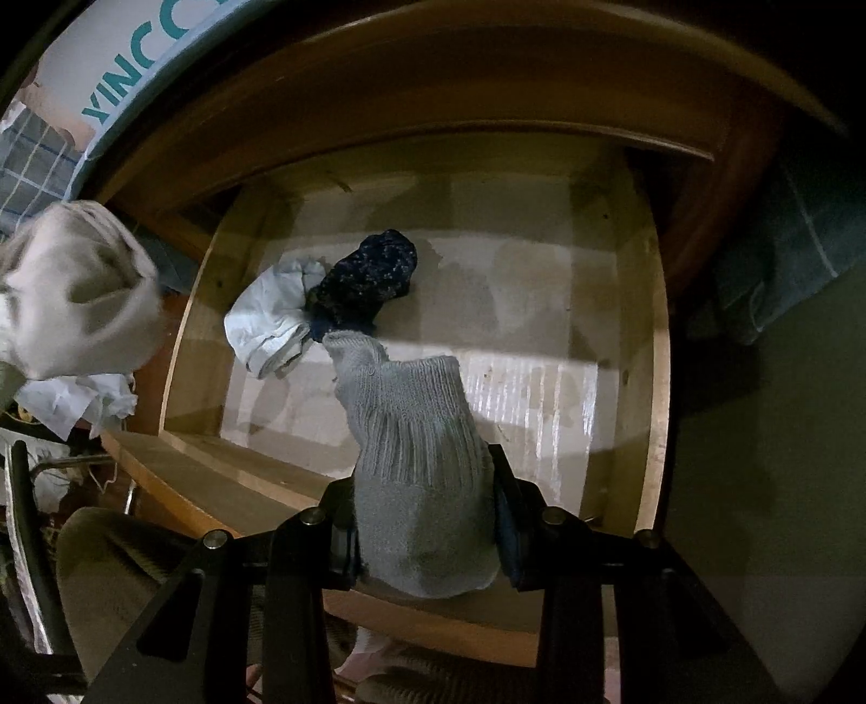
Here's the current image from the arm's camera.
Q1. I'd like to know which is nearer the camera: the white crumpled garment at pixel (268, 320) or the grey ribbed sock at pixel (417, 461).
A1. the grey ribbed sock

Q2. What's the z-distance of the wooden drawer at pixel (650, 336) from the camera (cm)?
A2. roughly 15.6cm

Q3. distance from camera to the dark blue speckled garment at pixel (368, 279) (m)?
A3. roughly 0.238m

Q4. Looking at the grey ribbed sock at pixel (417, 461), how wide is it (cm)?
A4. roughly 4.2cm

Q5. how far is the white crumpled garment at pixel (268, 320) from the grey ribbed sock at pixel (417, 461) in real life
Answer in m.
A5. roughly 0.223m

